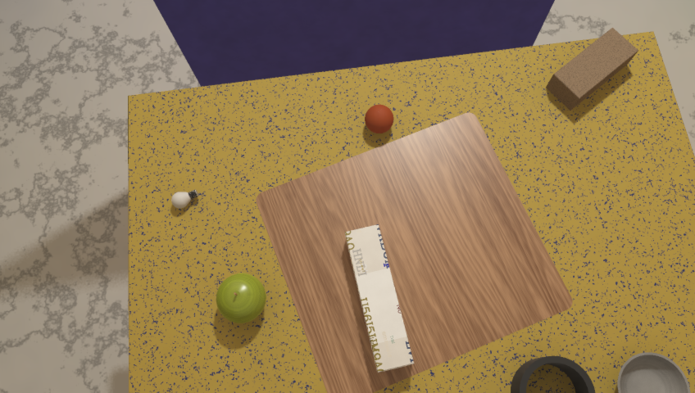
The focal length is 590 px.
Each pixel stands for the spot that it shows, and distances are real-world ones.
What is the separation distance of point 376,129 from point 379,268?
20.8cm

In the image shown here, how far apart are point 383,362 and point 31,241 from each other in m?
1.359

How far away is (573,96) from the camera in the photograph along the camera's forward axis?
0.854 m

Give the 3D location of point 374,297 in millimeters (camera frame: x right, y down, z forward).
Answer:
(36, 132, 767)

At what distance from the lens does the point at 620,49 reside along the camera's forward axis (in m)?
0.868

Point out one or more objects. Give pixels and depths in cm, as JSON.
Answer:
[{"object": "bulb", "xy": [183, 198], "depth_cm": 83.8}, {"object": "box", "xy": [591, 69], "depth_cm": 85.9}, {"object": "ball", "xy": [379, 119], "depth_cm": 84.5}]

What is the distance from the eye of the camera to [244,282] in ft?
2.503

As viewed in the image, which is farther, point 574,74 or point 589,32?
point 589,32

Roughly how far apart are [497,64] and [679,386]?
20.19 inches

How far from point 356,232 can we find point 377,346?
152mm

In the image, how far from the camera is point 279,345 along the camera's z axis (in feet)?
2.595

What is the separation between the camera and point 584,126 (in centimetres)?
87.6

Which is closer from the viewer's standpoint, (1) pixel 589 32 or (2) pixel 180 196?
(2) pixel 180 196

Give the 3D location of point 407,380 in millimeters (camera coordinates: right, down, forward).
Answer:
(79, 242, 772)

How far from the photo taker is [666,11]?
1.867 metres

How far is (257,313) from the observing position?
0.770 m

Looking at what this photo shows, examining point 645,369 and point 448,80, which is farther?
point 448,80

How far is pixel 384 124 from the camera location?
0.849m
